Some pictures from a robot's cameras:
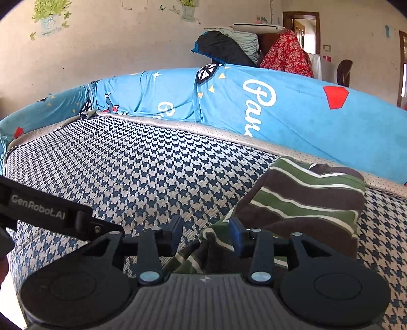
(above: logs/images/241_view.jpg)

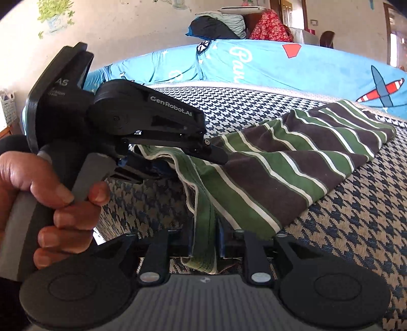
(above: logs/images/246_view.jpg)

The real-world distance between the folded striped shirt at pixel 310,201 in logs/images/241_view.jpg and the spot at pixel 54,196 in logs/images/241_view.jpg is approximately 271 millimeters.
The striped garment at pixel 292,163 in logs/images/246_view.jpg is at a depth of 212 millimeters.
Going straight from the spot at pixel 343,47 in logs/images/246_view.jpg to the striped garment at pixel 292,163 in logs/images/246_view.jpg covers 3284 millimeters.
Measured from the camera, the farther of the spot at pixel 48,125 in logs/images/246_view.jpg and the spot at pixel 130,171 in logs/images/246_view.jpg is the spot at pixel 130,171 in logs/images/246_view.jpg.
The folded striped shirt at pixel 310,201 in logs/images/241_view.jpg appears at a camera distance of 228 millimeters.
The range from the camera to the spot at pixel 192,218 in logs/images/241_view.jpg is 250 millimeters.
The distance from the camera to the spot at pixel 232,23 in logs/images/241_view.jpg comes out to 1620 millimeters.
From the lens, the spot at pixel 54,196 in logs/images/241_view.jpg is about 75 millimeters away.
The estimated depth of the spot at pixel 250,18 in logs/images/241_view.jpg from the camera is 1727 millimeters.
